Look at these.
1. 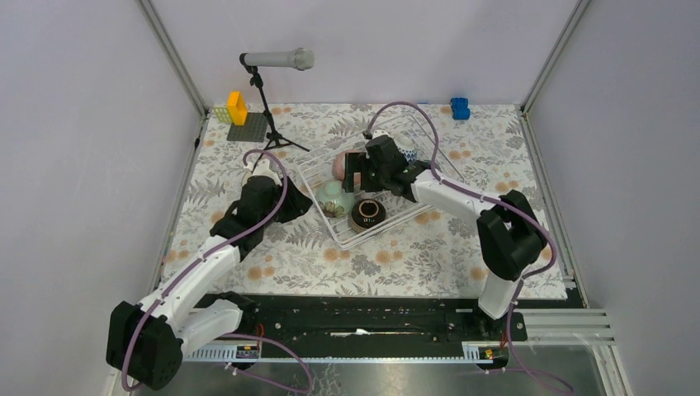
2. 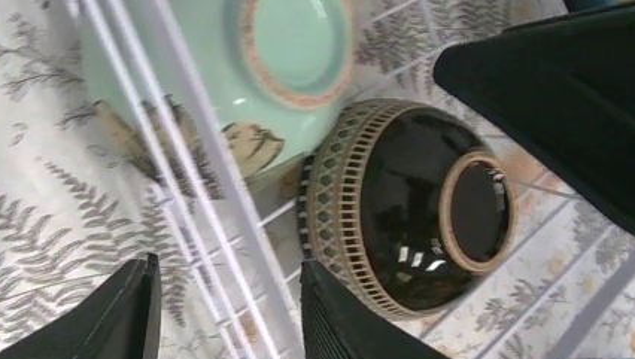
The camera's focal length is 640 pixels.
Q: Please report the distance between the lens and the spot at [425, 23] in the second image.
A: From the lens, the spot at [425, 23] in the second image is about 40.5 centimetres away.
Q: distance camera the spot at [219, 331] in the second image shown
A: The spot at [219, 331] in the second image shown sits 30.5 centimetres from the camera.
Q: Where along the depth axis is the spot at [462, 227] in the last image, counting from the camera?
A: The range from the camera to the spot at [462, 227] in the last image is 28.5 centimetres.
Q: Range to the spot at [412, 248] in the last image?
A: The spot at [412, 248] in the last image has a depth from the camera of 28.3 centimetres.
